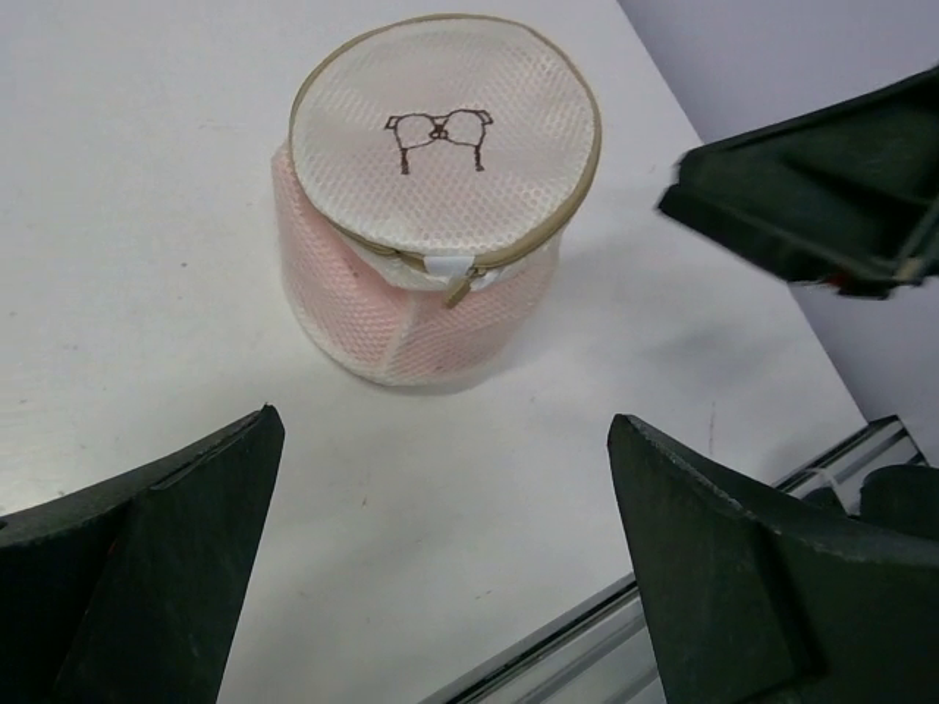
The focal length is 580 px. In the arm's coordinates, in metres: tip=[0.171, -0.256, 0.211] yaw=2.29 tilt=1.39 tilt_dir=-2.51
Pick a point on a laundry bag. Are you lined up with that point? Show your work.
Laundry bag: pixel (435, 167)
Going straight down, the gripper lands at: (283, 543)
Error right in the picture ~ 0.022 m
Error up in the picture ~ 0.167 m
Picture right, in the arm's axes = (cos(yaw), sin(yaw)) = (cos(2.29), sin(2.29)) = (-0.659, 0.752)
Picture up, in the arm's axes = (-sin(yaw), cos(yaw)) = (-0.752, -0.659)
Move = error right * picture right + error up * picture up = 0.022 * (-0.659, 0.752) + 0.167 * (-0.752, -0.659) = (-0.140, -0.094) m
Goal = tip + move = (0.171, -0.256) + (-0.140, -0.094) = (0.031, -0.350) m
Length of the move = sqrt((-0.140)**2 + (-0.094)**2) = 0.169 m
Lined up (within 0.02 m)? 0.169 >= 0.02, so no
